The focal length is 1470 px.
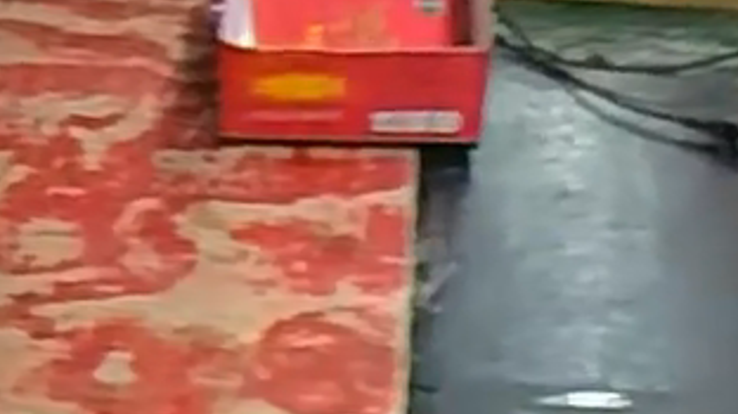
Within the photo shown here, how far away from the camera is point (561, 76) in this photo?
4.173 ft

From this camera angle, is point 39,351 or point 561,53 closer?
point 39,351

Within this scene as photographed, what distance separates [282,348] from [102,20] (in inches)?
19.75

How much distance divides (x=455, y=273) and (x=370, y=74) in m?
0.168

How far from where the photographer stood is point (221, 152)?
1142 millimetres

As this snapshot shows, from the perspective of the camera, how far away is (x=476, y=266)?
1061 millimetres

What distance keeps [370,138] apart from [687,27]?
13.72 inches

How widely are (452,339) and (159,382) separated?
0.662 ft

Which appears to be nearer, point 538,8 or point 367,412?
point 367,412

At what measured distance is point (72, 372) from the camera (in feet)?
3.114

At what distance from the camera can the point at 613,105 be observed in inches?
48.60

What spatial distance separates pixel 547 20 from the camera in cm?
135.0

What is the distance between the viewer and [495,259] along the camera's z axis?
3.500ft

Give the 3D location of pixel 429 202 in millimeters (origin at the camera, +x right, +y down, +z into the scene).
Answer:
(45, -3, 1121)

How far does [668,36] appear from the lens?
1311 millimetres

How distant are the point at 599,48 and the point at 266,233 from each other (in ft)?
1.274

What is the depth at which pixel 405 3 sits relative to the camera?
1325 millimetres

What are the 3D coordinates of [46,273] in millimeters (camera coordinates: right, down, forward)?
(-231, 47, 1033)

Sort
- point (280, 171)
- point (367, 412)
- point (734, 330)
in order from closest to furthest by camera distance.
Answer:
point (367, 412)
point (734, 330)
point (280, 171)

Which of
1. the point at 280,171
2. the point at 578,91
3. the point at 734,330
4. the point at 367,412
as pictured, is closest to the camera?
the point at 367,412

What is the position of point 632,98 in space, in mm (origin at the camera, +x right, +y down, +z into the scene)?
(216, -89, 1243)

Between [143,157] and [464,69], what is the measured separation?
25.9 cm

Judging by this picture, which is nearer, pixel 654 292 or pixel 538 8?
pixel 654 292
